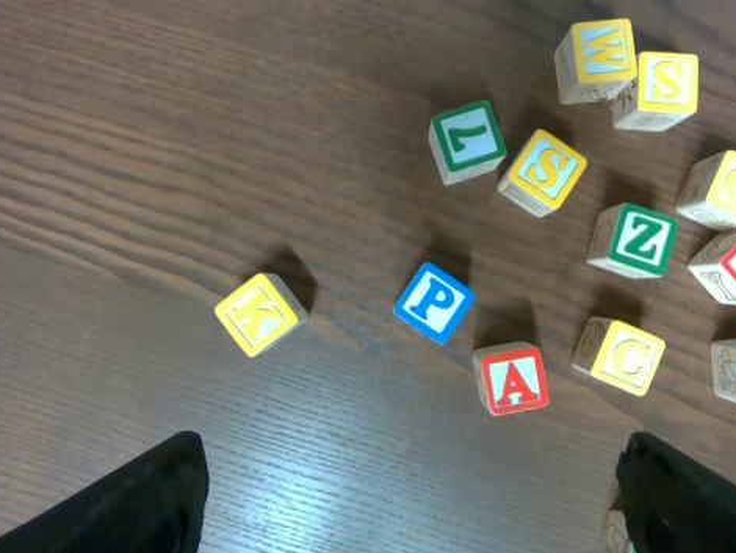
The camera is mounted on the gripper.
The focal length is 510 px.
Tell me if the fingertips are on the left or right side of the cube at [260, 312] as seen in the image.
right
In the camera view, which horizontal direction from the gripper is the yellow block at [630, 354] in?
right
